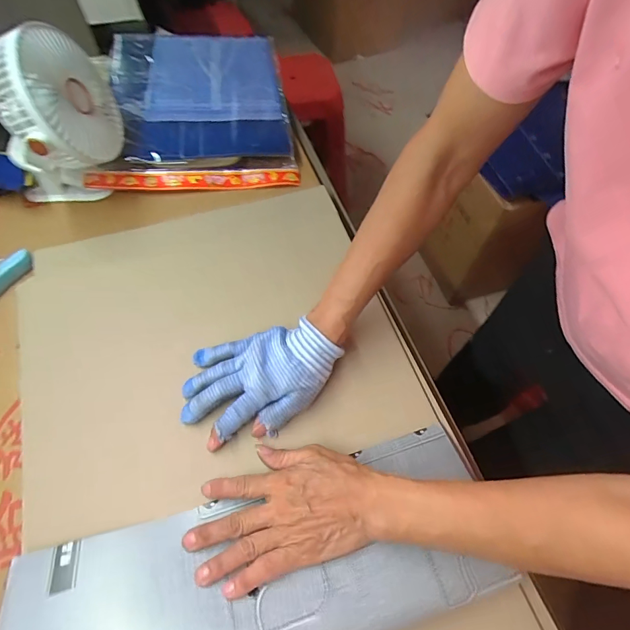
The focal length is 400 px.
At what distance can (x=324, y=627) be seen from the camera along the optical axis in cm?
29.3

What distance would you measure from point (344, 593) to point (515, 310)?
0.59 meters

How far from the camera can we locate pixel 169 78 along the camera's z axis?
0.66 meters

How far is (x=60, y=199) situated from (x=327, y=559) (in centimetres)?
56.3

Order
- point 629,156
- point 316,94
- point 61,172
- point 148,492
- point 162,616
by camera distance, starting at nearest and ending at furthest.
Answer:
point 629,156 → point 162,616 → point 148,492 → point 61,172 → point 316,94

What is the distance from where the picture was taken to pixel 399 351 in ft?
1.40

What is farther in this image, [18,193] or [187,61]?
[187,61]

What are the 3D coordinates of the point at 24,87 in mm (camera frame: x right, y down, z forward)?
(-295, -231, 402)

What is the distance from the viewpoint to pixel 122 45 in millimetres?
724

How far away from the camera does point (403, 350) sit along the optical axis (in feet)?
1.40

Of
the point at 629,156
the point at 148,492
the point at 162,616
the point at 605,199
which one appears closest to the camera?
the point at 629,156

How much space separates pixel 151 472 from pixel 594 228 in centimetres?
45.9

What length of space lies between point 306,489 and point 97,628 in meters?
0.18

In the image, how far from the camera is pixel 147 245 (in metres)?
0.53

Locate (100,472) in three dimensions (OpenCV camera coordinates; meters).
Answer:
(-0.222, 0.163, 0.409)

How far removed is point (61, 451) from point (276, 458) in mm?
228

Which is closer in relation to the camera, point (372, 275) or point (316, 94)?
point (372, 275)

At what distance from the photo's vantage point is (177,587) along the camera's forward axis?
0.31m

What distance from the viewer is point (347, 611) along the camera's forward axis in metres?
0.30

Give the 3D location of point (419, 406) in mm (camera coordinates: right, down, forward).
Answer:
(107, 93, 405)

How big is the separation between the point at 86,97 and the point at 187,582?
21.11 inches

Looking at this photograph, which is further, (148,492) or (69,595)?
(148,492)

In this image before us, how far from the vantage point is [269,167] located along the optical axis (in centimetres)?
58.2
